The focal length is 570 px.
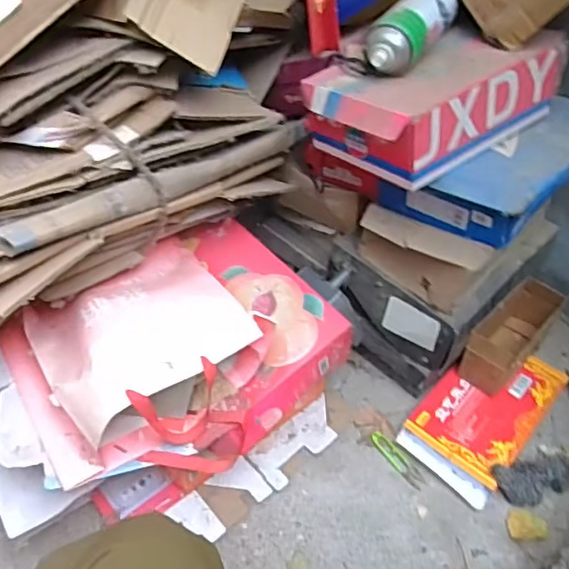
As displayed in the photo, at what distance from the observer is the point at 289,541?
93.3cm

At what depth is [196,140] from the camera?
86.0 centimetres

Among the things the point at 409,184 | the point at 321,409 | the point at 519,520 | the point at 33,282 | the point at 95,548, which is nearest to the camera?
the point at 95,548

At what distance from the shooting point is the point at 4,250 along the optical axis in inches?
26.16

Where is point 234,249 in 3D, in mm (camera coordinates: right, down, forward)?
(-93, -65, 1051)

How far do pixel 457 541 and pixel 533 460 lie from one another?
201 millimetres

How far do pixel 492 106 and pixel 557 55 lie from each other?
0.15 meters

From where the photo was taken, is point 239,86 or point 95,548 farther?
point 239,86

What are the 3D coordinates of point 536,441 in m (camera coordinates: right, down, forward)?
(0.456, 0.284, 1.066)

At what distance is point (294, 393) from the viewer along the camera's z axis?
0.90 meters

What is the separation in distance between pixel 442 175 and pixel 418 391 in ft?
1.43

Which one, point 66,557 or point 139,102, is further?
point 139,102

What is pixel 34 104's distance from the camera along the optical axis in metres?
0.71

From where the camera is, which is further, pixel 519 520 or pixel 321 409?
pixel 321 409

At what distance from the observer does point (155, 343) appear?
0.81 meters

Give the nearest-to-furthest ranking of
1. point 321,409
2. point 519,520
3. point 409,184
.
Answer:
1. point 409,184
2. point 519,520
3. point 321,409

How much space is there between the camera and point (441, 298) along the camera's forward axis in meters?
0.95

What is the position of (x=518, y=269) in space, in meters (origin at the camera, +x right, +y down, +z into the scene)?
(0.422, -0.028, 1.057)

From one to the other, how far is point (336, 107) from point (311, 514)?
649mm

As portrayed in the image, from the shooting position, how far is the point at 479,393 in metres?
1.09

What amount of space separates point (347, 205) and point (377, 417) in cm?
39.6

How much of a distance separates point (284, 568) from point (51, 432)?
1.373 ft

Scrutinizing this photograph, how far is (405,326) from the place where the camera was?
1022mm
